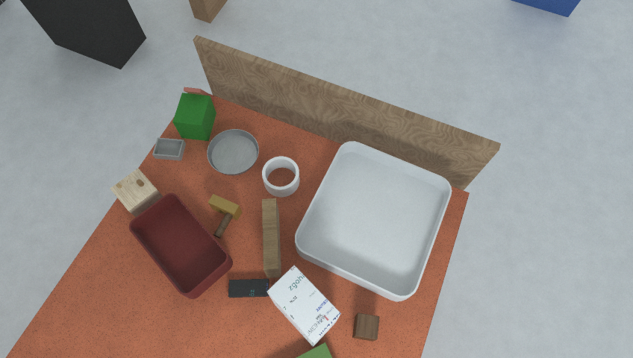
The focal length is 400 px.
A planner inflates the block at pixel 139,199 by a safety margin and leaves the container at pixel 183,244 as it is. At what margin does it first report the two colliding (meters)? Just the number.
0.03
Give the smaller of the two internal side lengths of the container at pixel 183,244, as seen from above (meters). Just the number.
0.12
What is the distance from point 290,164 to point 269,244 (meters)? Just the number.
0.24
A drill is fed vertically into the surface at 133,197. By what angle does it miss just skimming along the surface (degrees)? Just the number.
90
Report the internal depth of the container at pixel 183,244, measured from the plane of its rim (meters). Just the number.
0.05
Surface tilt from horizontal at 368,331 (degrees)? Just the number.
0
